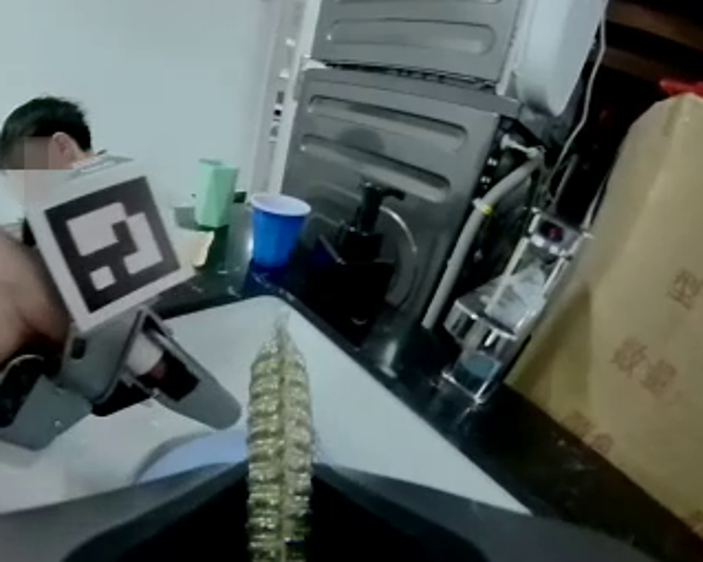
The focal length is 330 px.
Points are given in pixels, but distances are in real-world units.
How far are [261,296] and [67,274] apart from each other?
0.252 meters

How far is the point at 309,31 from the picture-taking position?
6.600 feet

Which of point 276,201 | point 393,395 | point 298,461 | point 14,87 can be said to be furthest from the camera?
point 14,87

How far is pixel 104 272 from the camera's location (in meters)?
0.122

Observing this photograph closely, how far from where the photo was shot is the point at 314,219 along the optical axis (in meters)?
0.822

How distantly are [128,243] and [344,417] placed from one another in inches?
10.58

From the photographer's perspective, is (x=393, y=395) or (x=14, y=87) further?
(x=14, y=87)

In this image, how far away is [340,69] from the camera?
2.250ft

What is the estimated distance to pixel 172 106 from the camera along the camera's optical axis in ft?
5.667

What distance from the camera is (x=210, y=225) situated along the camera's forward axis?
463 mm

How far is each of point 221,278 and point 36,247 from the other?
0.228 meters

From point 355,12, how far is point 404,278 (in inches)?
22.71

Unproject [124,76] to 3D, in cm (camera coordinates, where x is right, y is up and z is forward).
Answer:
(-120.6, 118.4, 143.4)

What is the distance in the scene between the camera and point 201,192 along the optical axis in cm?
44.0

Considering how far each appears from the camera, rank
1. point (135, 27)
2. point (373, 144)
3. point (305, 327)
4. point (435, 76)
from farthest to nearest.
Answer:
point (135, 27) → point (373, 144) → point (435, 76) → point (305, 327)

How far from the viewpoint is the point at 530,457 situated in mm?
251

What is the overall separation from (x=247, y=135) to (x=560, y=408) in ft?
7.957

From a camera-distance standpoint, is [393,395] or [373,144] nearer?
[393,395]

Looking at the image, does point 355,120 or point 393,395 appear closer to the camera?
point 393,395

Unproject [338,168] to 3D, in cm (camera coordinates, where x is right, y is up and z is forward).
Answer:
(-2.5, 25.4, 74.0)

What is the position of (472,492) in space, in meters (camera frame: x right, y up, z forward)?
(0.107, -0.172, 0.247)

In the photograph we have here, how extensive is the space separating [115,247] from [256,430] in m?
0.105

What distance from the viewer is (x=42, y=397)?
118 millimetres
